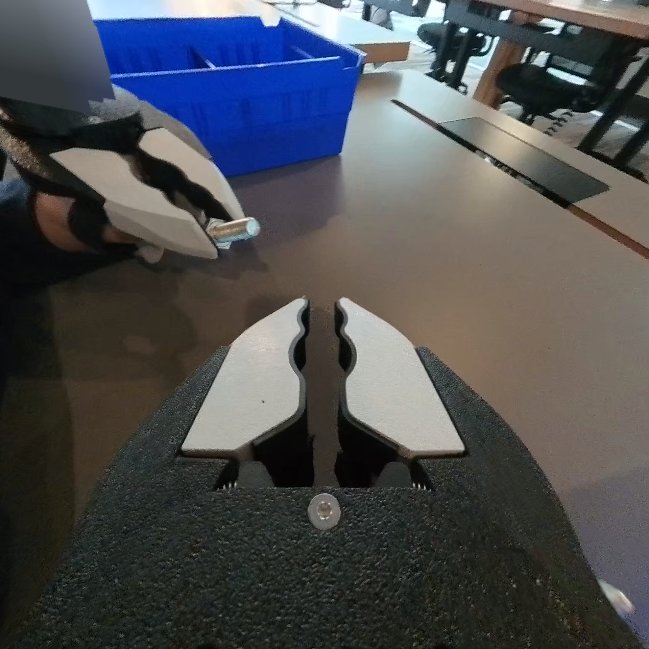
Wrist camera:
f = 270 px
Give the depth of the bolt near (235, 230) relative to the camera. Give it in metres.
0.139 m or so.
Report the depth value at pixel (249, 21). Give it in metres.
0.374 m, roughly.
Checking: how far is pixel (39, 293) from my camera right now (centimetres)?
About 21.7 cm from the camera.
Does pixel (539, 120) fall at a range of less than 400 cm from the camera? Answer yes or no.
Yes
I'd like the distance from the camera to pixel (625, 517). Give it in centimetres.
Estimated at 15.4 cm.
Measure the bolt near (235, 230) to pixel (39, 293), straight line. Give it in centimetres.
They're about 19.8 cm apart.
